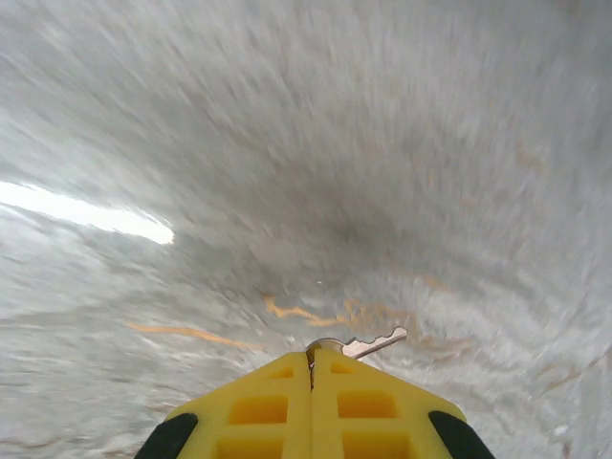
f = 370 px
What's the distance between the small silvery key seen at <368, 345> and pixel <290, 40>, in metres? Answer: Roughly 0.096 m in a straight line.
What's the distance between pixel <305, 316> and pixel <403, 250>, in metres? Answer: Roughly 0.037 m in a straight line.
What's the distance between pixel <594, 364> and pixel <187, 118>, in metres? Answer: Roughly 0.171 m in a straight line.
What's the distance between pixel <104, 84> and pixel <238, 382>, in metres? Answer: Roughly 0.077 m in a straight line.
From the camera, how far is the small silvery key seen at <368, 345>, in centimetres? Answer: Depth: 12.7 cm.
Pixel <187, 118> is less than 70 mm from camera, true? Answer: nope
